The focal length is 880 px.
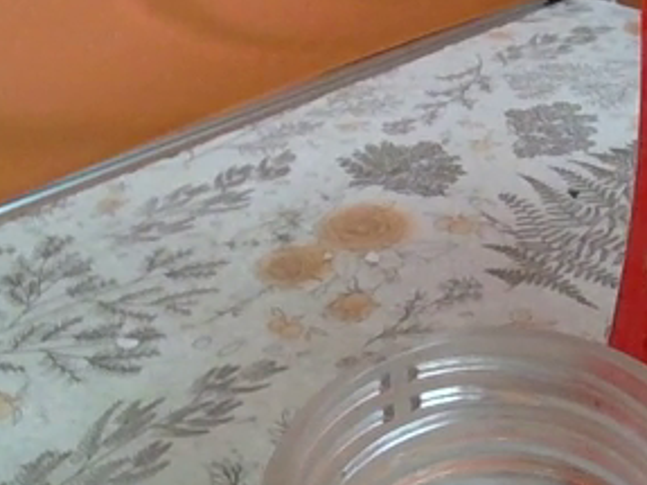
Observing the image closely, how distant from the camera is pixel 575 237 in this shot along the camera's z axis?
0.38 meters

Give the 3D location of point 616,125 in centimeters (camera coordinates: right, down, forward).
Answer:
(16.2, -6.5, 46.9)

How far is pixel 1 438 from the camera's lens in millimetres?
303

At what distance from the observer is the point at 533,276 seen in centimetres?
35.6

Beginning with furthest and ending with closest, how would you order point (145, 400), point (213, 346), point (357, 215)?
point (357, 215) → point (213, 346) → point (145, 400)

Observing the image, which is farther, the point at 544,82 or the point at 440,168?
the point at 544,82

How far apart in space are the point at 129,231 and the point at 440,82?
0.22 meters

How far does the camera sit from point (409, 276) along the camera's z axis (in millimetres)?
362

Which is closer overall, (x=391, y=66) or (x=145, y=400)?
(x=145, y=400)

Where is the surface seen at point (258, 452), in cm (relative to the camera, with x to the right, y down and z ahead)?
(-2.0, 6.7, 28.8)

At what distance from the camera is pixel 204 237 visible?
0.40m

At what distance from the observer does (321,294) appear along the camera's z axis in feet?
1.17

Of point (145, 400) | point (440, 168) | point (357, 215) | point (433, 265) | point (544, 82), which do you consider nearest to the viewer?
point (145, 400)

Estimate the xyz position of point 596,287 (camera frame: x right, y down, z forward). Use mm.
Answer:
(111, 18, 347)

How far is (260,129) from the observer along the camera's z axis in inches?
19.06

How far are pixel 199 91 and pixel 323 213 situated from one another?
0.516 feet

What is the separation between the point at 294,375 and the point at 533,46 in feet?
1.13

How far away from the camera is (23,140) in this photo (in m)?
0.47

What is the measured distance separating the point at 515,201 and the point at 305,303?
0.12m

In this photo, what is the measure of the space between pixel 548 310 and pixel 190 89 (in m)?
0.27

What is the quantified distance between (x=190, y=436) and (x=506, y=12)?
18.24 inches

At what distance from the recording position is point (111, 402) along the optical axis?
314 millimetres

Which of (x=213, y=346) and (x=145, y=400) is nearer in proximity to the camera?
(x=145, y=400)
